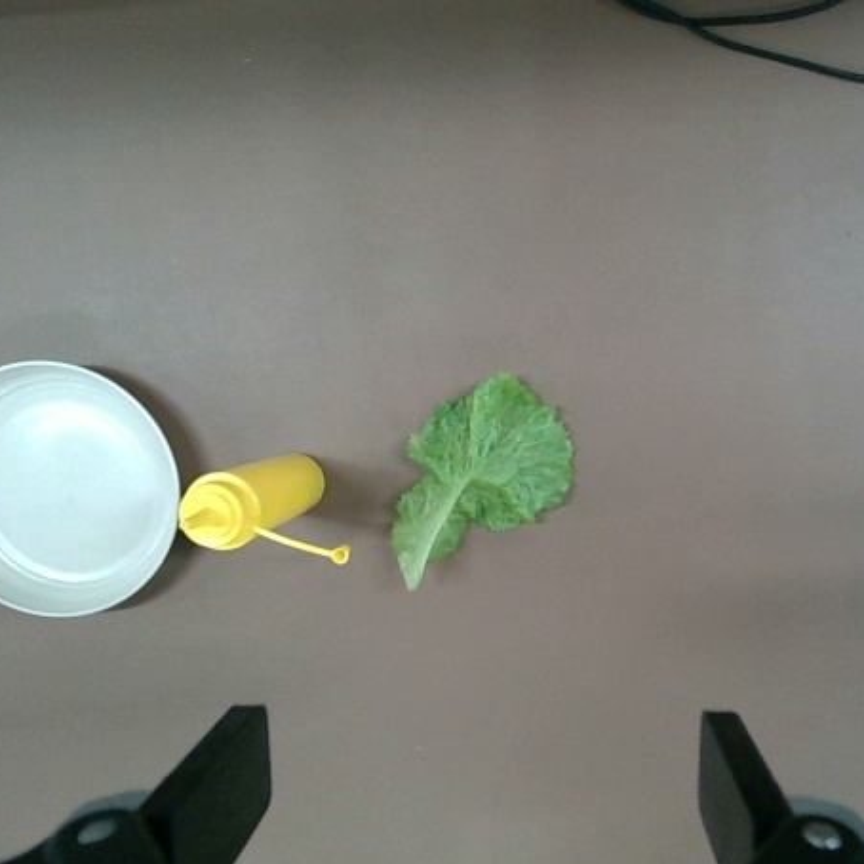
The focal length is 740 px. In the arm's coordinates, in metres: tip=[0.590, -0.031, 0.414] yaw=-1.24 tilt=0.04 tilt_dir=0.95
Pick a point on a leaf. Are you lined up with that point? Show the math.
Leaf: at (493, 448)
Going straight down, the gripper lands at: (532, 493)
Error right in the picture ≈ -0.029 m
Error up in the picture ≈ 0.035 m
Picture right, in the arm's axes = (cos(yaw), sin(yaw)) = (cos(-1.24), sin(-1.24)) = (0.325, -0.946)
Picture up, in the arm's axes = (-sin(yaw), cos(yaw)) = (0.946, 0.325)
Move = error right * picture right + error up * picture up = -0.029 * (0.325, -0.946) + 0.035 * (0.946, 0.325) = (0.024, 0.039) m
New position = tip + move = (0.590, -0.031) + (0.024, 0.039) = (0.614, 0.008) m
Distance to move = sqrt(0.024^2 + 0.039^2) = 0.046 m
Lined up (within 0.02 m)? 0.046 >= 0.02, so no
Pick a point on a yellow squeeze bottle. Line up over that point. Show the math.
Yellow squeeze bottle: at (236, 505)
Going straight down, the gripper lands at: (532, 493)
Error right in the picture ≈ -0.171 m
Error up in the picture ≈ 0.012 m
Picture right, in the arm's axes = (cos(yaw), sin(yaw)) = (cos(-1.24), sin(-1.24)) = (0.325, -0.946)
Picture up, in the arm's axes = (-sin(yaw), cos(yaw)) = (0.946, 0.325)
Move = error right * picture right + error up * picture up = -0.171 * (0.325, -0.946) + 0.012 * (0.946, 0.325) = (-0.044, 0.166) m
New position = tip + move = (0.590, -0.031) + (-0.044, 0.166) = (0.546, 0.135) m
Distance to move = sqrt((-0.044)^2 + 0.166^2) = 0.172 m
Lined up already (within 0.02 m)? 0.172 >= 0.02, so no
